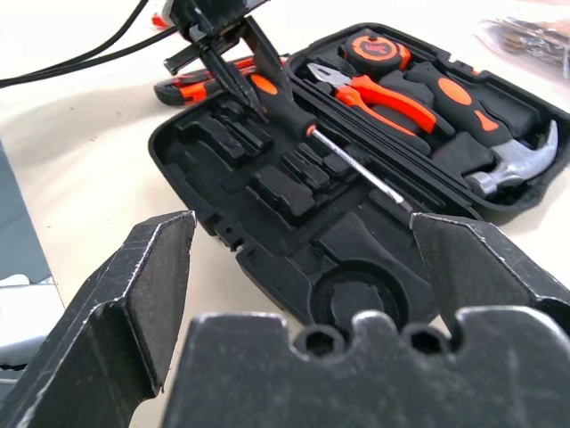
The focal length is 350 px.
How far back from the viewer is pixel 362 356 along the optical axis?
46 millimetres

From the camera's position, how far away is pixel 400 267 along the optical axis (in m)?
0.223

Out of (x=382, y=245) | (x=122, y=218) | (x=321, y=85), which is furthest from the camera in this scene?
(x=321, y=85)

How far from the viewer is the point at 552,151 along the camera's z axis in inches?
10.89

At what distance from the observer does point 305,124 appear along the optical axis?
27.1 cm

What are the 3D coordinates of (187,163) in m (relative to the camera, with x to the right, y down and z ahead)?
(-0.076, -0.038, 0.288)

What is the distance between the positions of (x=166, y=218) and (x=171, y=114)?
288 mm

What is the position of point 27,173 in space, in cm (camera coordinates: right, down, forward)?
(-22.0, -3.2, 30.4)

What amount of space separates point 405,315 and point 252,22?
0.773 ft

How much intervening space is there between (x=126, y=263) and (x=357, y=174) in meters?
0.229

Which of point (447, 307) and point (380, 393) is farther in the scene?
point (447, 307)

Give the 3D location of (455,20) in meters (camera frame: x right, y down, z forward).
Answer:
(0.216, -0.238, 0.441)

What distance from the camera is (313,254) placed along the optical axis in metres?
0.240

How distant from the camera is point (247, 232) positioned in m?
0.250

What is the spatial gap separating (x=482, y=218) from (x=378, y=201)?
2.81 inches

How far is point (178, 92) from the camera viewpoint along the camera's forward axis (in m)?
0.342

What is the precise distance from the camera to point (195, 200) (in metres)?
0.254

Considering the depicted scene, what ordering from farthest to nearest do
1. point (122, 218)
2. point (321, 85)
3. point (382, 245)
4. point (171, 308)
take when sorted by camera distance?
point (321, 85) > point (122, 218) > point (382, 245) > point (171, 308)

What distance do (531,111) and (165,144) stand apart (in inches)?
12.43

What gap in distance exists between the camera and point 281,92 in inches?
11.13

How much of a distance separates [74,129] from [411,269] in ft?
1.061

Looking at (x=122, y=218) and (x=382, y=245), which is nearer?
(x=382, y=245)
